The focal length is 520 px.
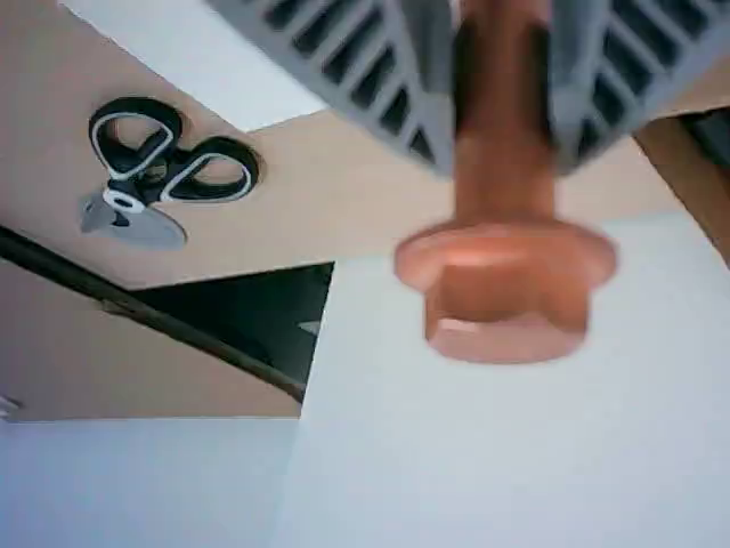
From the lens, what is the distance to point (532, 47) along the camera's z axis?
8.9cm

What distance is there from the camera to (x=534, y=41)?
8.9cm

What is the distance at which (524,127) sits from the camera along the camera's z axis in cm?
8.5

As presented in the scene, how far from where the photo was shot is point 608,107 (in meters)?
0.080

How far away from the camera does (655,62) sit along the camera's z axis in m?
0.070

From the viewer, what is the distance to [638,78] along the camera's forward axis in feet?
0.244

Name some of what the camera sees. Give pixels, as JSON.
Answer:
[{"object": "copper bolt", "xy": [502, 274]}]

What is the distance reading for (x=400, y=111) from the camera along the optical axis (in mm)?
86

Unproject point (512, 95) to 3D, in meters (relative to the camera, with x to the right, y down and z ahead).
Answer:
(0.027, -0.029, 0.086)

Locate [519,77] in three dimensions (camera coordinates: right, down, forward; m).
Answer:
(0.028, -0.032, 0.087)

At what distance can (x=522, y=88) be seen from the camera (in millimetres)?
87
